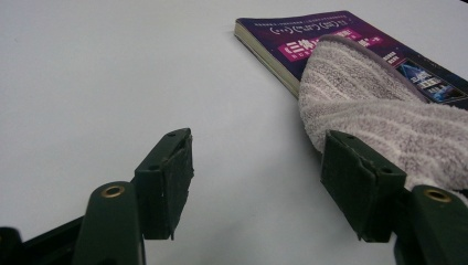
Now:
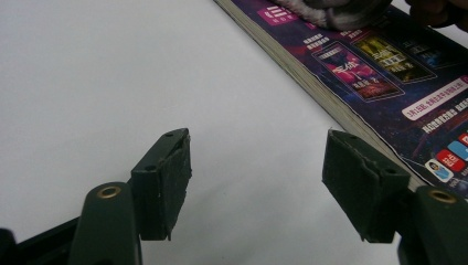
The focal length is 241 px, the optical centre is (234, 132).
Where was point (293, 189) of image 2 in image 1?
[311, 213]
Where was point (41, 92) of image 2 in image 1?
[96, 121]
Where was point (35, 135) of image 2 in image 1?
[93, 159]
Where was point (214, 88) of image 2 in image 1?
[241, 120]
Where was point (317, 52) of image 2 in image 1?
hidden
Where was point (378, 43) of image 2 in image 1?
hidden
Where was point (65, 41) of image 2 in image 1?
[113, 76]
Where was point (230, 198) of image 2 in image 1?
[257, 219]
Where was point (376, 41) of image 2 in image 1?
hidden
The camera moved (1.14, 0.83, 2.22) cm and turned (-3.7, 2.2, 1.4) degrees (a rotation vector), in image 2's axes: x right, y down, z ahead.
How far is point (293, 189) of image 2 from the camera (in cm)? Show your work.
In image 1: (311, 213)
Lens distortion: small
Corrected for the turn = (311, 213) rotated by (3.7, -2.2, -1.4) degrees = (301, 193)
Parallax in x = 301 - 293 = 8 px, too small to triangulate
Depth ≈ 12.8 cm
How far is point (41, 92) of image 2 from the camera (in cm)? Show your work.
In image 1: (96, 121)
Lens distortion: small
Corrected for the turn = (96, 121) rotated by (3.7, -2.2, -1.4) degrees = (82, 108)
Parallax in x = 82 - 41 = 41 px
Pixels from centre = 82 - 234 = -152 px
Depth = (focal length · move right - pixels from centre · move ahead) / parallax = (241 · 1.14 - (-152) · 2.22) / 41 = (274.74 - (-337.44)) / 41 = 612.18 / 41 = 14.9 cm
